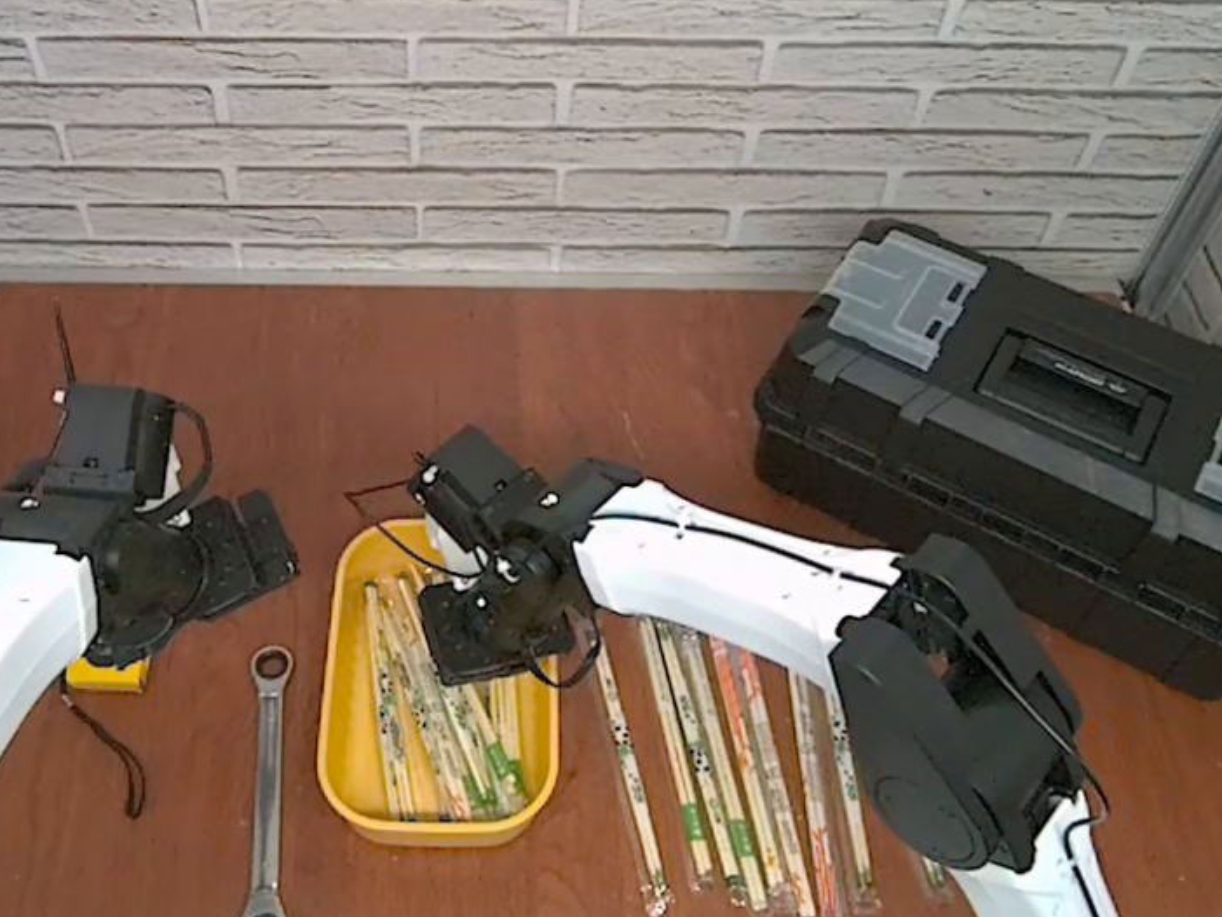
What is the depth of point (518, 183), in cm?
118.8
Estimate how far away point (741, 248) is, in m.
1.247
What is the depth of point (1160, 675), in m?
0.968
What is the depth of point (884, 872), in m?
0.876
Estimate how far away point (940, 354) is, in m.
0.946
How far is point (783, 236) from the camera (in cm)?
123.8
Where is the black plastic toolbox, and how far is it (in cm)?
(1193, 511), 86.0 cm
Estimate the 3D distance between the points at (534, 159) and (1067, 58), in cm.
46.9
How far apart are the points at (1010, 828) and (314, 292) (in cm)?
84.5
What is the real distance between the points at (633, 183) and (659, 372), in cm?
18.1
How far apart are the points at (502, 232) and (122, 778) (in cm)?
61.0
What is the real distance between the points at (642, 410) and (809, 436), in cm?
19.4
